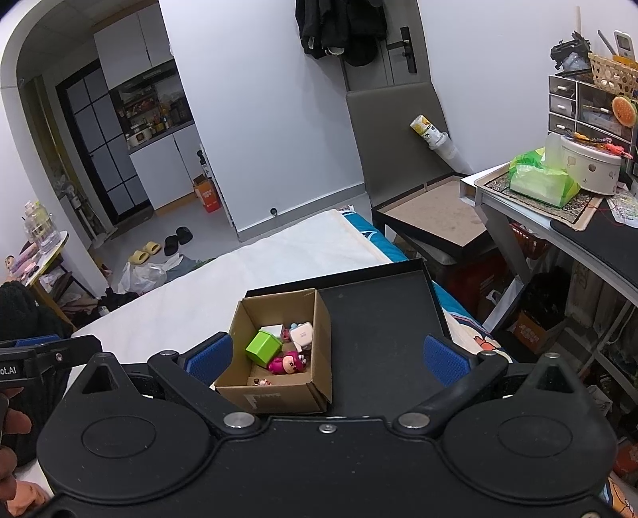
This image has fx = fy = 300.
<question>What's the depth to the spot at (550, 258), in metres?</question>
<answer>Looks like 0.738 m.</answer>
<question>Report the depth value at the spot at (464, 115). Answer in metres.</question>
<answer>0.906 m.</answer>
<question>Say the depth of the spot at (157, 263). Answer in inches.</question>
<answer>Its depth is about 75.6 in.</answer>
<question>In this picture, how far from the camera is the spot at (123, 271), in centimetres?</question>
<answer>I'd estimate 143.0 cm.</answer>
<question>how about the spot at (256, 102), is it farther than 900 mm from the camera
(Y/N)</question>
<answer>Y</answer>
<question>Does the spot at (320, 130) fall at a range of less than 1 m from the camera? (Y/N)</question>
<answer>N</answer>
